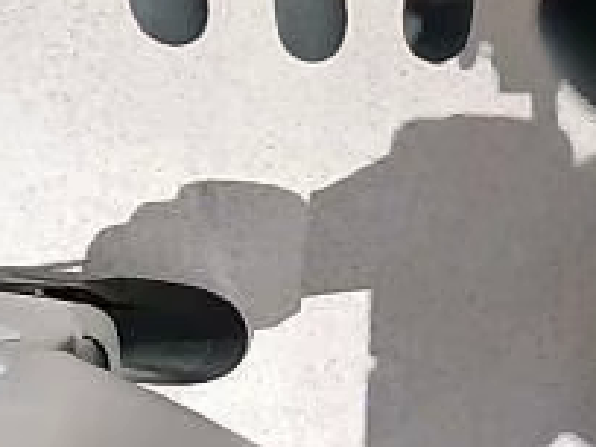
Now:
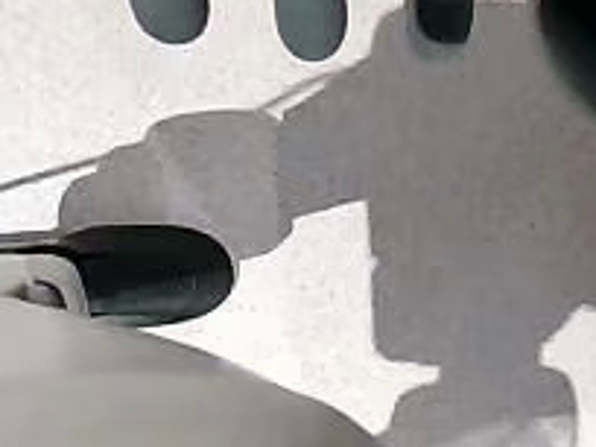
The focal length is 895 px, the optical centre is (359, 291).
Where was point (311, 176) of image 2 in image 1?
[336, 262]
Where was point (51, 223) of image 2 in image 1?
[74, 263]
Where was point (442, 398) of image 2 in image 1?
out of view
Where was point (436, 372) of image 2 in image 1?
out of view
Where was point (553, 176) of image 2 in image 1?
[567, 302]
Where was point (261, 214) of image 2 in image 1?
[282, 290]
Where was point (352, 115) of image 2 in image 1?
[385, 211]
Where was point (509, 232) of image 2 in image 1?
[517, 348]
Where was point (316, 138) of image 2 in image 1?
[348, 227]
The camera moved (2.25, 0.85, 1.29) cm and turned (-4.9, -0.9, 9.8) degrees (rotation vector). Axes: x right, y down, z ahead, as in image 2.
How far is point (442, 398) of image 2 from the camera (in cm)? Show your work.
Same point in image 1: out of view, so can't triangulate
Depth by eye ≈ 74.7 cm
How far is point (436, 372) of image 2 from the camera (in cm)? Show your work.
Same point in image 1: out of view, so can't triangulate
Depth by eye ≈ 74.5 cm
